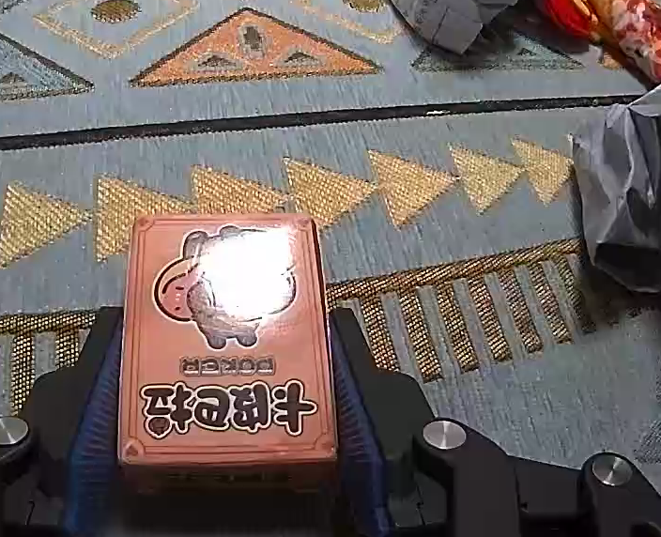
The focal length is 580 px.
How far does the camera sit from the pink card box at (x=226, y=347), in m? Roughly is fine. 0.11 m
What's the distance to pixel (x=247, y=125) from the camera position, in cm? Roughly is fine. 17 cm
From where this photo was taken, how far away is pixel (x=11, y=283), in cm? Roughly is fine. 13 cm
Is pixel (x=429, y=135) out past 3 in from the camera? yes
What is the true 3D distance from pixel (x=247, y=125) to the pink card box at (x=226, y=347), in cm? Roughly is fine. 8 cm
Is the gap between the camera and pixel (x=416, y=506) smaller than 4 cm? no
